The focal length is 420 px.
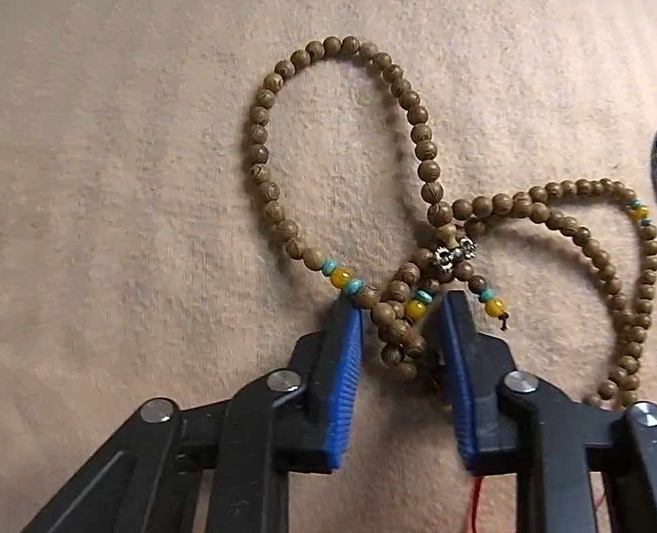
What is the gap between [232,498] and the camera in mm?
57

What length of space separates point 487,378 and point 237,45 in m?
0.130

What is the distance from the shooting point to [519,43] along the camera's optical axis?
13.7cm

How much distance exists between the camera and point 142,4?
130 millimetres

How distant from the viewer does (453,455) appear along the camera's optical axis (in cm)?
11.6

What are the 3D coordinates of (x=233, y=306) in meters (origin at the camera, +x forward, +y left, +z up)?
(0.119, 0.028, -0.012)

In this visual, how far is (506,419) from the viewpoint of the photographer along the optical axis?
0.238ft

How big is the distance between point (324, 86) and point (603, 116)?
11.4 centimetres

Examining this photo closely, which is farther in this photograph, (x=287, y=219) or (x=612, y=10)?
(x=612, y=10)

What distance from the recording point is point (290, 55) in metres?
0.131

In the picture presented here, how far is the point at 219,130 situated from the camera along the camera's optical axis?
4.96 inches

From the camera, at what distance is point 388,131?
12.9 cm

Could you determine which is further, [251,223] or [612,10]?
[612,10]

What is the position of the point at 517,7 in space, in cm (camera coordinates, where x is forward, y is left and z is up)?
(14.1, -7.9, 11.0)

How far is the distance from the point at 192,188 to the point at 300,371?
0.219 feet

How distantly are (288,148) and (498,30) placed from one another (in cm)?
9.9

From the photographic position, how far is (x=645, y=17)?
5.82 inches

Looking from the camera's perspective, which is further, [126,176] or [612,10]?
[612,10]

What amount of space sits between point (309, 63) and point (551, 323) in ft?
0.394

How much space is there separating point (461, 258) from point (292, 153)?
2.38 inches

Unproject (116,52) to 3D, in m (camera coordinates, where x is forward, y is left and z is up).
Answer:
(0.127, 0.083, 0.074)
